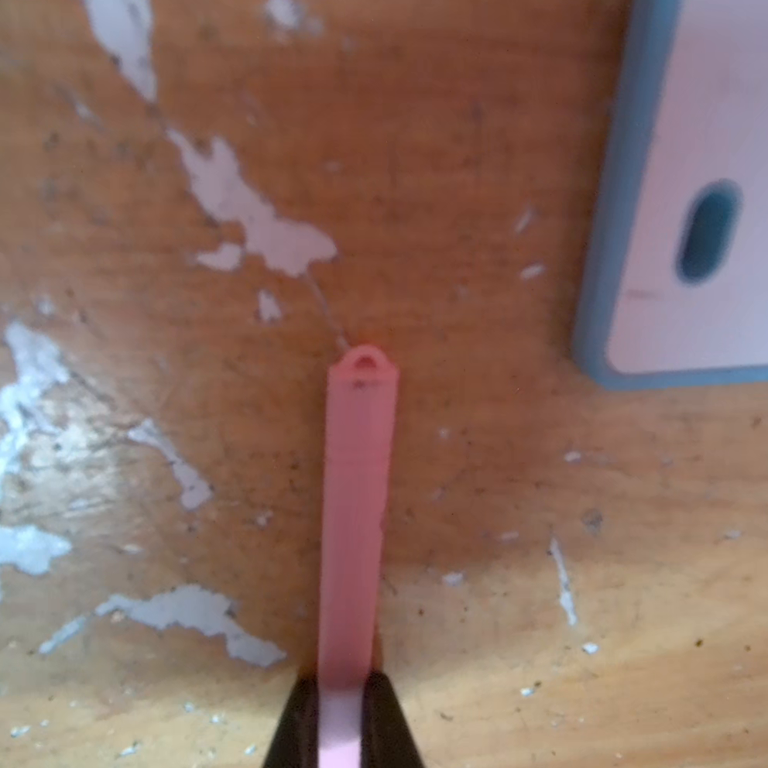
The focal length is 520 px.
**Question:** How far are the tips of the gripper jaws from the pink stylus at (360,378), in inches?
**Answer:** 2.4 inches

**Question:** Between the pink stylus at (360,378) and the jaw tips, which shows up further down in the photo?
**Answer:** the jaw tips

